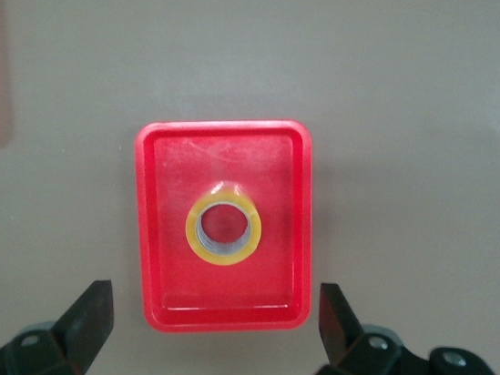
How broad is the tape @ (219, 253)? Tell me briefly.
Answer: I'd say 11.1 cm.
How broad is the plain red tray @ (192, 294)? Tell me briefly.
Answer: I'd say 26.6 cm.
